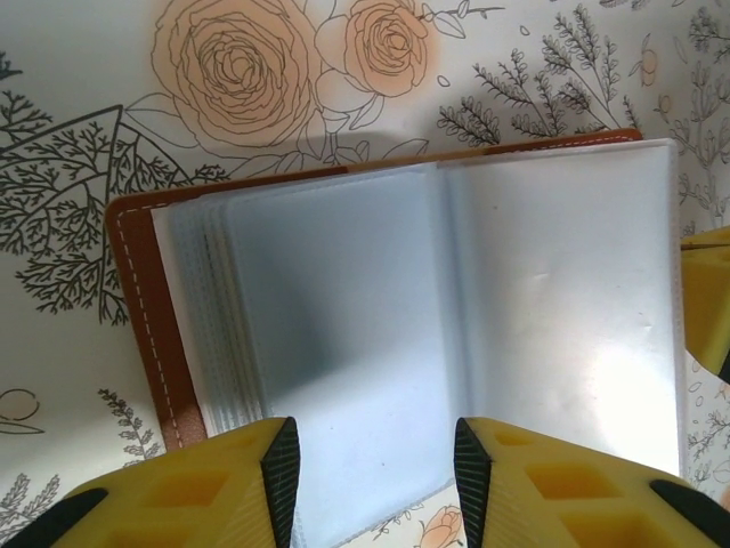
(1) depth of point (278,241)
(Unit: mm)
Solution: 103 mm.
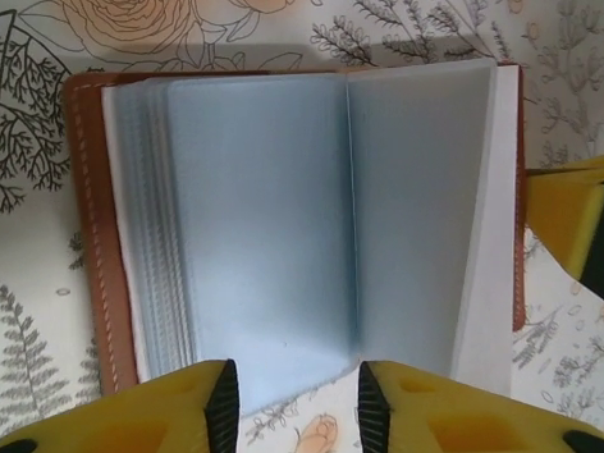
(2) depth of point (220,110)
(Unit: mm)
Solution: 128 mm.
